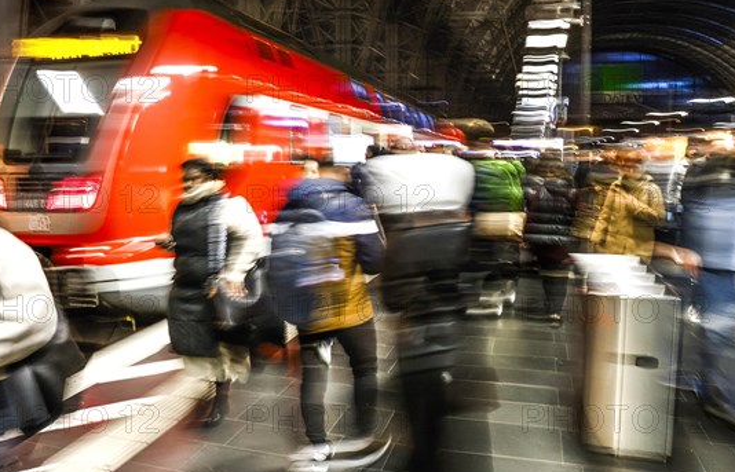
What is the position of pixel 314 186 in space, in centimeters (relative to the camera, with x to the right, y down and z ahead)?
(-26, -25, 296)

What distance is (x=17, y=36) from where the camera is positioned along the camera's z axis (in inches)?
385

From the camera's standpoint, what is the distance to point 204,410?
409cm

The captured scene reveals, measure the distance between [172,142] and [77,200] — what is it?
37.5 inches

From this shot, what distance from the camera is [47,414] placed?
2.43 m

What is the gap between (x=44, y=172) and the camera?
5.42 meters

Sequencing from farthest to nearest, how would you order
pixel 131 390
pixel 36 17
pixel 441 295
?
pixel 36 17
pixel 131 390
pixel 441 295

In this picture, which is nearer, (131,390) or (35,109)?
(131,390)

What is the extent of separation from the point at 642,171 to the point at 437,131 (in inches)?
482

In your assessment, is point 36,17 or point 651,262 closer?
point 651,262

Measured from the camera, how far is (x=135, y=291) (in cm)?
525

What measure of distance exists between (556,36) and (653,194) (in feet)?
26.4

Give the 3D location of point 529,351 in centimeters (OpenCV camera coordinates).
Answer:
(147, 105, 537)

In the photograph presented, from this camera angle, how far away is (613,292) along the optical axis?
331cm

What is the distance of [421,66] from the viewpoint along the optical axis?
27850 mm

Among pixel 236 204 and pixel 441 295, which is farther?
pixel 236 204

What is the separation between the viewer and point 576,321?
639 centimetres

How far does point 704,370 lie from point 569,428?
1.13m

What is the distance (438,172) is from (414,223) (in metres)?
0.25

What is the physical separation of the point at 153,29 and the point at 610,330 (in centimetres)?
482

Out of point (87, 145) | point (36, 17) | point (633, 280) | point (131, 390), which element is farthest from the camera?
point (36, 17)

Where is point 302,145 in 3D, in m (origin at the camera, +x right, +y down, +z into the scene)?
(-0.79, -1.10, 7.18)

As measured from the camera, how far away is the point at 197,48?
5.75m
